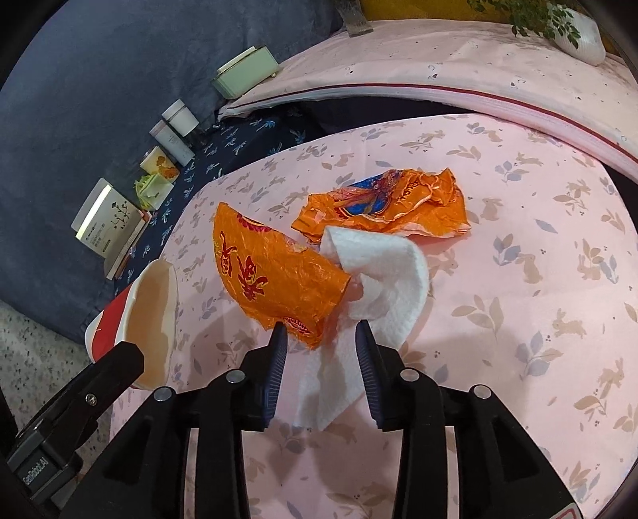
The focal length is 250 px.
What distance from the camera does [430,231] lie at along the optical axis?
13.9cm

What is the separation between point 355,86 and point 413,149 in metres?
0.180

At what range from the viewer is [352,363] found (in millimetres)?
147

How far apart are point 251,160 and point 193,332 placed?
0.435 meters

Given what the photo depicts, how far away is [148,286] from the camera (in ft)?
0.399

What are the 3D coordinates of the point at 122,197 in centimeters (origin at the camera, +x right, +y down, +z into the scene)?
(-64.6, -23.3, 58.6)

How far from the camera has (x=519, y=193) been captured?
14.5 cm

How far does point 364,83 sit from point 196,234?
1.127 ft

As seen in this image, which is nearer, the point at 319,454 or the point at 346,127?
the point at 319,454

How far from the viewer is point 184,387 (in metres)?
0.207

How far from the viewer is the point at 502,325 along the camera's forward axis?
0.117 m

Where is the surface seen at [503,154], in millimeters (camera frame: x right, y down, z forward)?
(172, -107, 167)

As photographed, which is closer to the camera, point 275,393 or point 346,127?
point 275,393

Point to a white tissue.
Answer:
(382, 279)

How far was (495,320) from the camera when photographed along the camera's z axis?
12.0cm

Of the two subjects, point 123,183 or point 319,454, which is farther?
point 123,183

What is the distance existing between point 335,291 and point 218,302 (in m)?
0.157

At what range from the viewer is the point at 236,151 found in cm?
51.6
